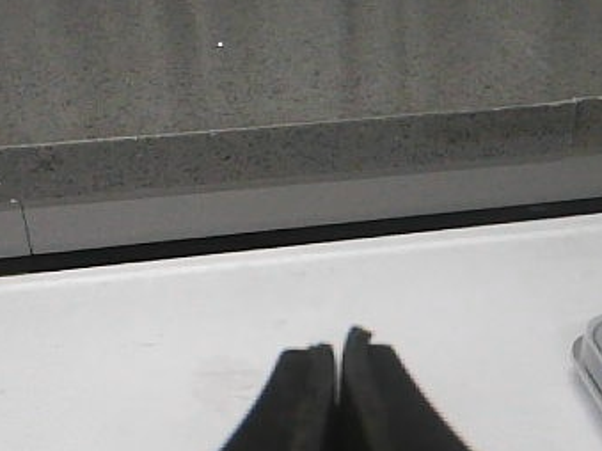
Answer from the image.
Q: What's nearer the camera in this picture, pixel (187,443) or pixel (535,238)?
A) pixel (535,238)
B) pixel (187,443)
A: B)
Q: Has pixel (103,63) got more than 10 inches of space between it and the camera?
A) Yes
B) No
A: A)
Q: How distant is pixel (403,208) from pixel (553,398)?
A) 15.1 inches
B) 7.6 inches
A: B)
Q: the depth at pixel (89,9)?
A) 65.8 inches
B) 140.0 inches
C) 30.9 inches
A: C)
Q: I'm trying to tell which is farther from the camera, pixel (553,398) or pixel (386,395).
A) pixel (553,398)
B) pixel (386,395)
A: A)
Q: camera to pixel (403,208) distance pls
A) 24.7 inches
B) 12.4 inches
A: A)
